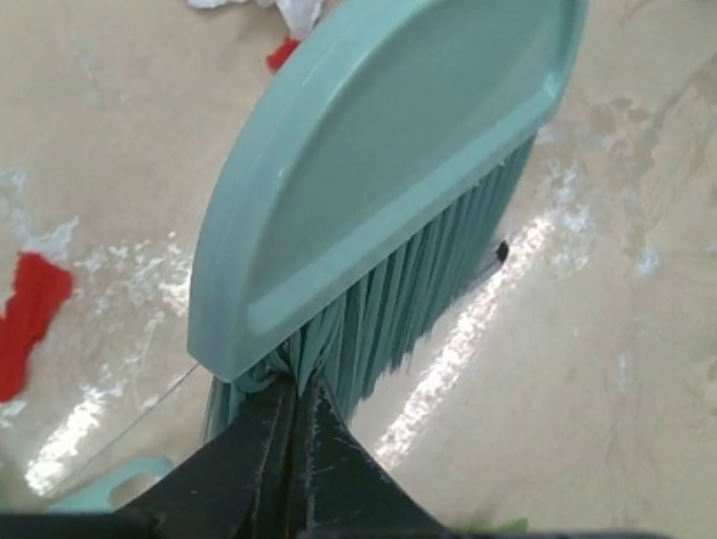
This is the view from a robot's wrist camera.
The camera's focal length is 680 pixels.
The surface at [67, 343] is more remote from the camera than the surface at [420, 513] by 25.8cm.
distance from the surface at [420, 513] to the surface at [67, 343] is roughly 30.1cm
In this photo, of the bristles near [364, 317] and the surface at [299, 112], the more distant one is the bristles near [364, 317].
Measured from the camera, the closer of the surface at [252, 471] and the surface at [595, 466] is the surface at [252, 471].
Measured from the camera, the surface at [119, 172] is 35.6cm away.
